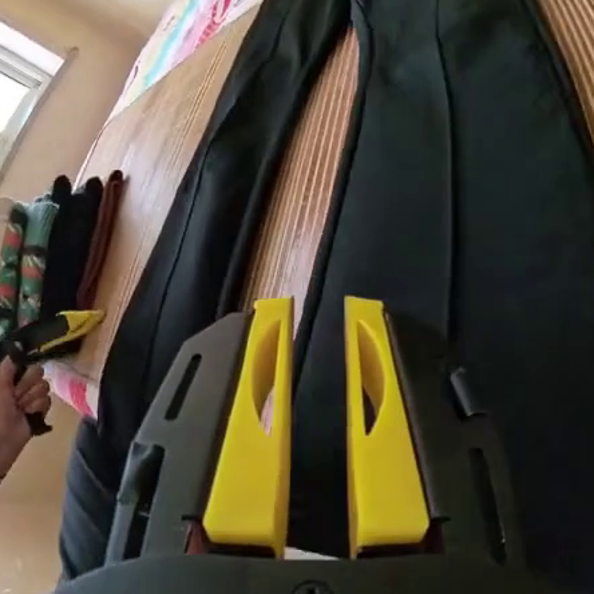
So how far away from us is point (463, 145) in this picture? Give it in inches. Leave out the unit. 10.5
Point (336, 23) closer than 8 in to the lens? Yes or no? no
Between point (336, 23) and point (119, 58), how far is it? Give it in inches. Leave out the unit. 71.5
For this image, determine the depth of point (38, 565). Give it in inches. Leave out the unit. 36.6
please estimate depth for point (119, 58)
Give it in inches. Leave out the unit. 66.3
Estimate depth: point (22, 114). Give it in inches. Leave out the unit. 58.5
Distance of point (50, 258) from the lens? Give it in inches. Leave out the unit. 25.3
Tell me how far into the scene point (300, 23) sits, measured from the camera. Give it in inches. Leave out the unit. 20.2
